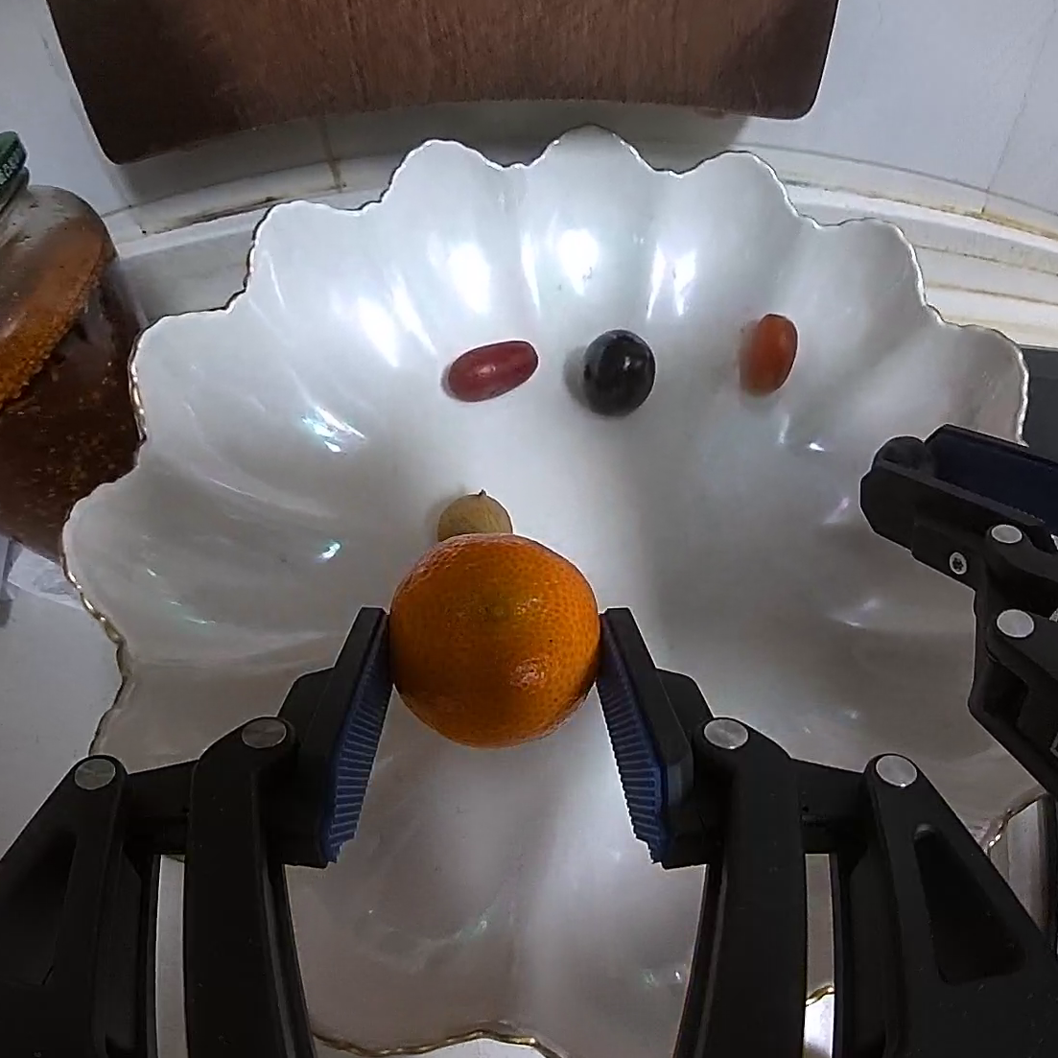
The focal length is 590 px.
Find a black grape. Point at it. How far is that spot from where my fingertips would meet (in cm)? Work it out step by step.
Where the fingertips would meet: pixel (491, 625), depth ≈ 13.1 cm
Black grape: pixel (618, 370), depth ≈ 19.1 cm
Ahead = object depth - fingertip depth = 19.1 - 13.1 = 6.0 cm
Right of the fingertips ≈ 4.2 cm
Down from the fingertips ≈ -6.8 cm
Distance = √(ahead² + right² + down²) = √(6.0² + 4.2² + (-6.8)²) = 10.0 cm
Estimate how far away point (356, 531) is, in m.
0.186
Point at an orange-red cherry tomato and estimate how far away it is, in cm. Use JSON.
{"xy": [769, 354], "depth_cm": 19.8}
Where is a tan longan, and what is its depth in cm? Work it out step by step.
Location: (474, 519)
Edge pixels: (437, 521), (507, 511)
Apparent size = √((507 - 437)² + (521 - 511)²) = 71 px
Actual size ≈ 2.0 cm
Distance from the camera = focal length × actual size / apparent size = 590 × 2.0 / 71 = 16.6 cm
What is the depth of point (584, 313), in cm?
22.1
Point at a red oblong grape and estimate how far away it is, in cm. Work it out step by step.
Location: (493, 370)
Edge pixels: (442, 387), (537, 355)
Apparent size = √((537 - 442)² + (387 - 355)²) = 100 px
Actual size ≈ 3.5 cm
Distance from the camera = focal length × actual size / apparent size = 590 × 3.5 / 100 = 20.6 cm
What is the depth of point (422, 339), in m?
0.210
